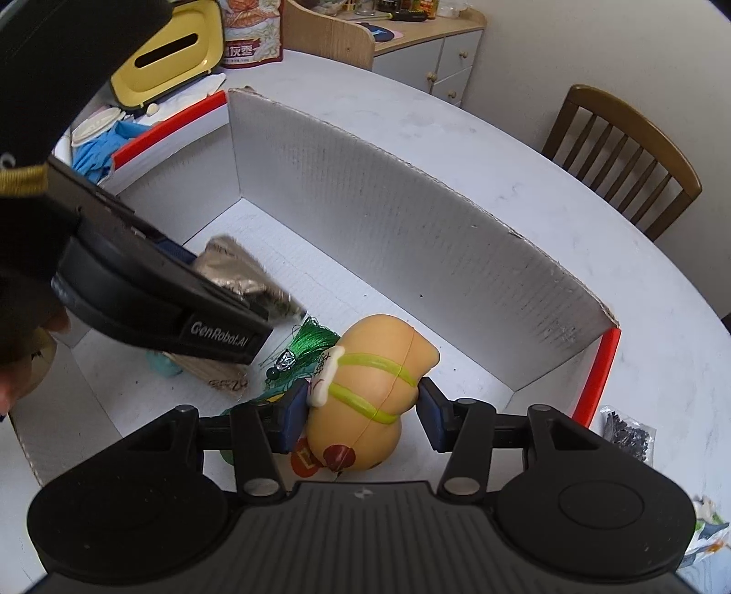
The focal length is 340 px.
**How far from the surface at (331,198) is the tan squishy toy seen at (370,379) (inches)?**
about 5.2 inches

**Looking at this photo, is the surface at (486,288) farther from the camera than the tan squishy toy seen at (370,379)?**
yes

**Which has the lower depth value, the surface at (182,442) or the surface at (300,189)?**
the surface at (182,442)

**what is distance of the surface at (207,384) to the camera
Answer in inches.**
about 7.8 inches

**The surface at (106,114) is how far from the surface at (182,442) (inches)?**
about 19.2 inches

